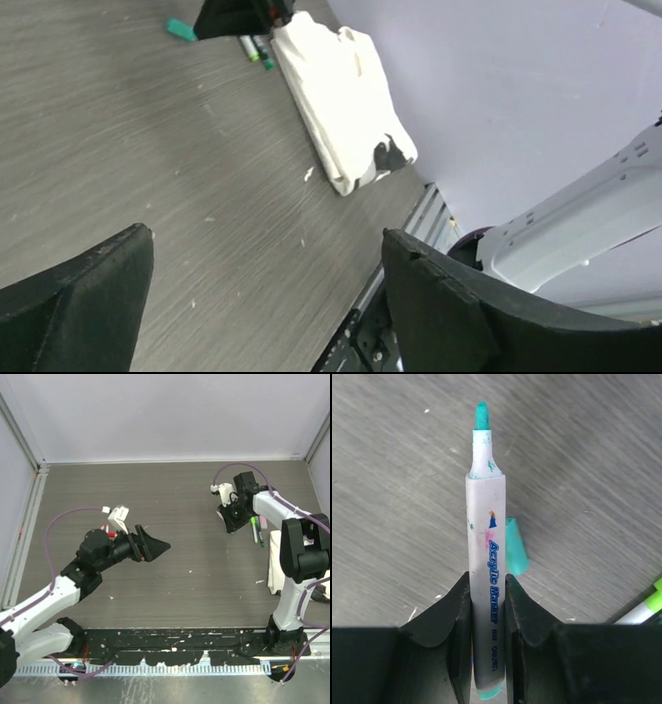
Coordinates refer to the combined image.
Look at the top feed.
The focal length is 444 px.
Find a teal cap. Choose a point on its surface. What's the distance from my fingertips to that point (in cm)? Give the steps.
Where the fingertips would meet: at (266, 236), depth: about 14.9 cm
Teal cap: at (180, 30), depth: about 43.6 cm
Forward = object depth - fingertip depth = 43.6 - 14.9 = 28.7 cm
Right of the fingertips: about -8.9 cm
Down from the fingertips: about -16.9 cm
Distance = sqrt(forward^2 + right^2 + down^2) = sqrt(28.7^2 + (-8.9)^2 + (-16.9)^2) = 34.5 cm
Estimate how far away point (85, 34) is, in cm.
36.2
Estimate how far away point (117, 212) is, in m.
0.333
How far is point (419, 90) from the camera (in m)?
0.734
